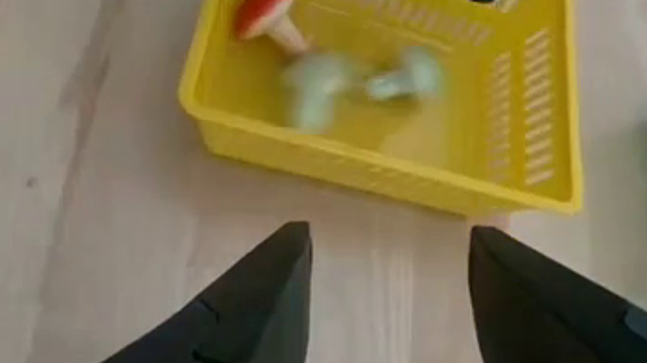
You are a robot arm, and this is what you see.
I need to move sideways to line up with the red-capped mushroom at pixel (x=270, y=13), and the move is 4 centimeters to the left.
From where the picture was taken, the red-capped mushroom at pixel (x=270, y=13) is about 25 centimeters away.
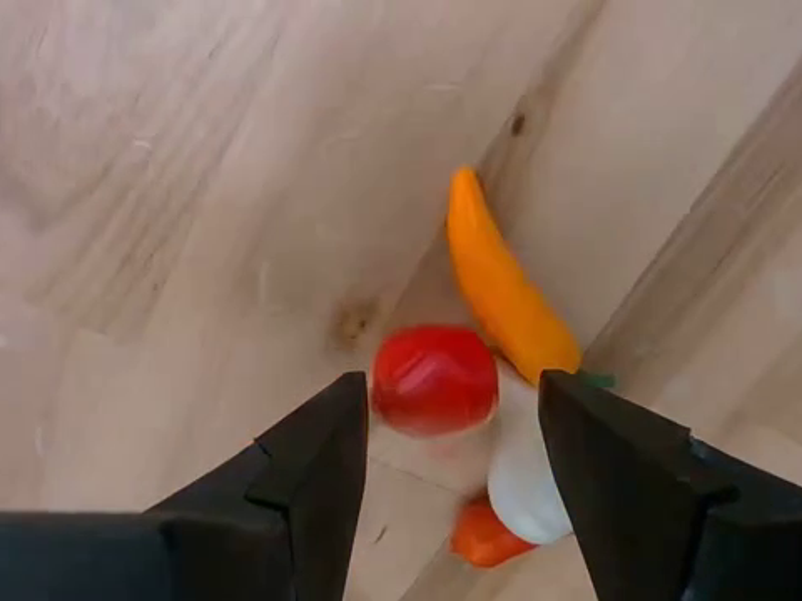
From where the picture was taken, the orange pepper at pixel (x=507, y=299) is about 11 centimeters away.
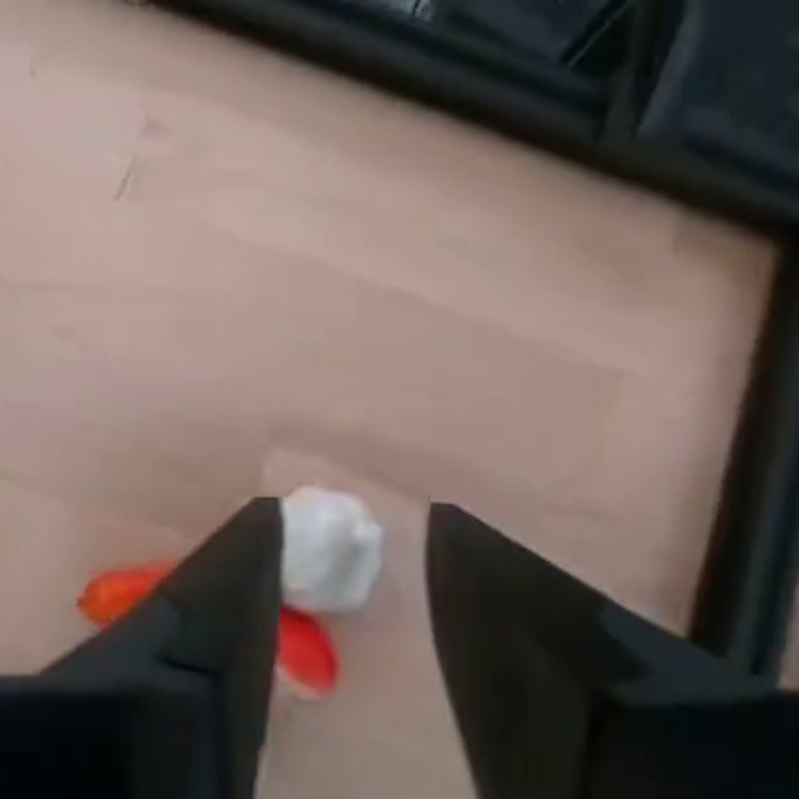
From where the picture was taken, the black frame rail at pixel (x=780, y=444) is about 24 centimeters away.
